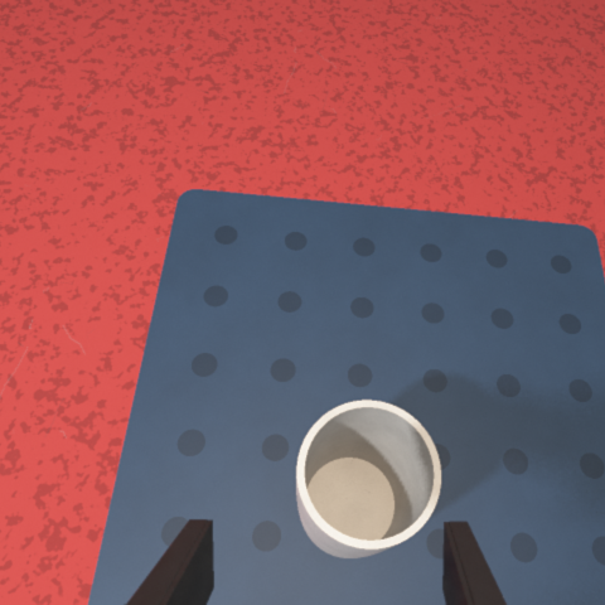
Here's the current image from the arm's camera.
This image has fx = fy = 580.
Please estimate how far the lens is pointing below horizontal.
62 deg
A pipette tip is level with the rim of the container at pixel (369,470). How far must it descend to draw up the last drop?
10.9 centimeters
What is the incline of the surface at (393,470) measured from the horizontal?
87 deg
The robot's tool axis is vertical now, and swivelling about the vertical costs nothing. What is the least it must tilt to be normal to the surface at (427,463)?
88 deg
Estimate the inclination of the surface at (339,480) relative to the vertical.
90 deg
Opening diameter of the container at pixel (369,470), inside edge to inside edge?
6.8 centimeters
